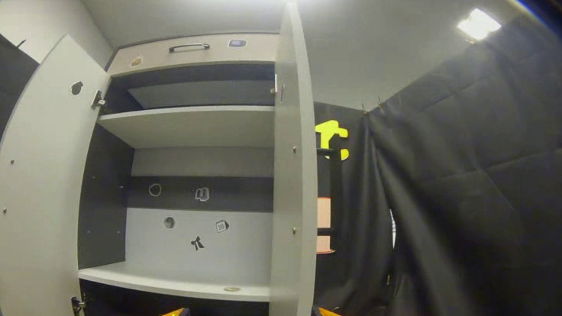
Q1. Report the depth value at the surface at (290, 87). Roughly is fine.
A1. 13 inches

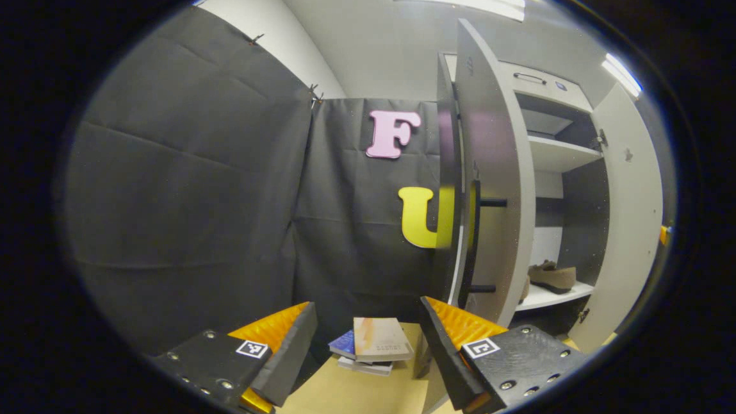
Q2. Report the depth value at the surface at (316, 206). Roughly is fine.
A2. 43 inches

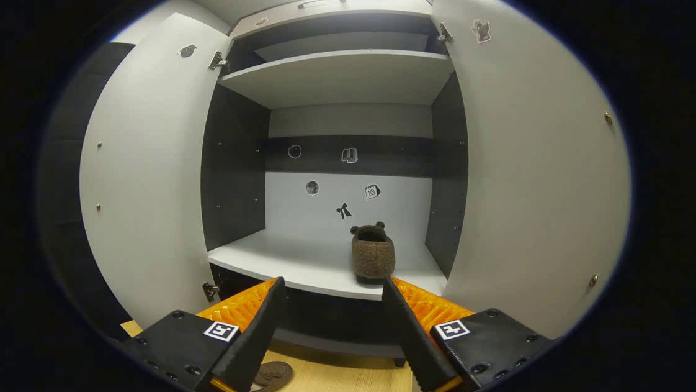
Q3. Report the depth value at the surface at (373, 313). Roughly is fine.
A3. 18 inches

